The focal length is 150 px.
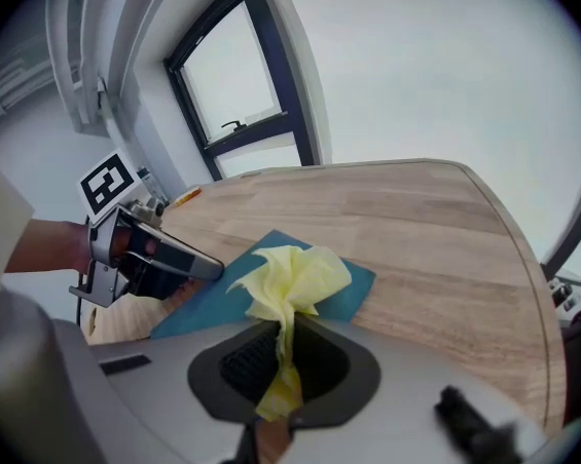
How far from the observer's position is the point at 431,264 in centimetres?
11.8

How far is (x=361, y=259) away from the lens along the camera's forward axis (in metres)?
0.151

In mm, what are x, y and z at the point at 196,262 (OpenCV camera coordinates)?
(-100, 32, 149)

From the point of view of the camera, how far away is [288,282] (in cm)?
10.3

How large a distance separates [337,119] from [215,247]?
78.1 centimetres

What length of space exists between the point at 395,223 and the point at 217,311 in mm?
229

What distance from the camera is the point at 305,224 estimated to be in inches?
8.87

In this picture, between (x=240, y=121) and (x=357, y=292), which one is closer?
(x=357, y=292)

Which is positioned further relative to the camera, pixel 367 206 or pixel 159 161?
pixel 159 161

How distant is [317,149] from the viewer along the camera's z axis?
75.5 cm

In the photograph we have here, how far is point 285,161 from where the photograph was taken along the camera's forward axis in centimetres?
88.3

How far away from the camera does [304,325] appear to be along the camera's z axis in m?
0.082

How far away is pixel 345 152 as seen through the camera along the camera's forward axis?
0.735 metres

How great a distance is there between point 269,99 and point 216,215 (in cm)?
78.1

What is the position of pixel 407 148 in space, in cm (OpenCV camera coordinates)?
(52.5, -38.2, 55.6)

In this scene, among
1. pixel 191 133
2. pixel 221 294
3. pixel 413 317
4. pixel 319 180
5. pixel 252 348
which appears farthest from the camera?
pixel 191 133

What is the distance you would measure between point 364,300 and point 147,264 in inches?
9.50

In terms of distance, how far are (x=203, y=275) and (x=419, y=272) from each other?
22.0 centimetres

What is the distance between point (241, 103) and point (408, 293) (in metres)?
1.173

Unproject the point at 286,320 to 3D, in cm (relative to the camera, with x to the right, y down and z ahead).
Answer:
(-0.3, 5.7, 9.1)

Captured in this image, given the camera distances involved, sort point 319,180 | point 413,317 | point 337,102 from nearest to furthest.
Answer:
point 413,317 < point 319,180 < point 337,102

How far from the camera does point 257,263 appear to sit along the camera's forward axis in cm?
17.4

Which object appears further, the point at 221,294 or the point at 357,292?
the point at 221,294
